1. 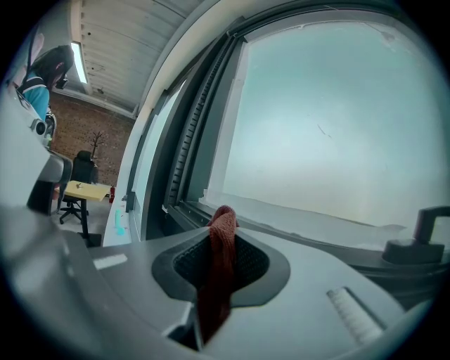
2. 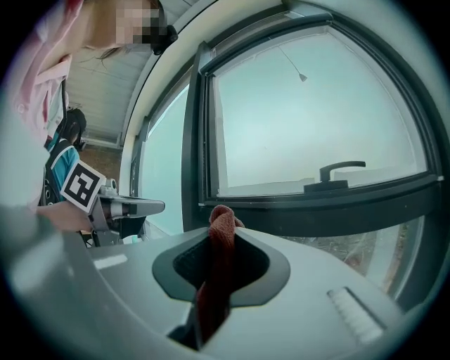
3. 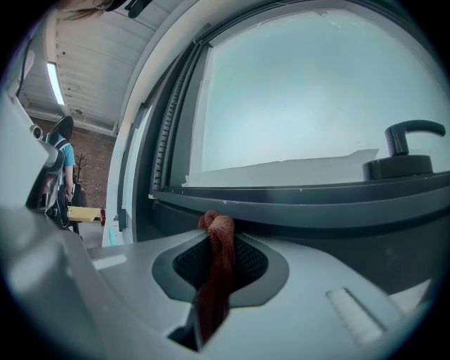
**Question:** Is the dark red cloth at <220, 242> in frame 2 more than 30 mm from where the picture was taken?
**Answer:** Yes.

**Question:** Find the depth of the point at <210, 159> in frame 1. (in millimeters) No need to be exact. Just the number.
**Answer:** 255

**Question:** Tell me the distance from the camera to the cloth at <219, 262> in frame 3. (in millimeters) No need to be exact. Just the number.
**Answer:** 84

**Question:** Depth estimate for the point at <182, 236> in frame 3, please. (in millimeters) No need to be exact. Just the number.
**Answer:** 78

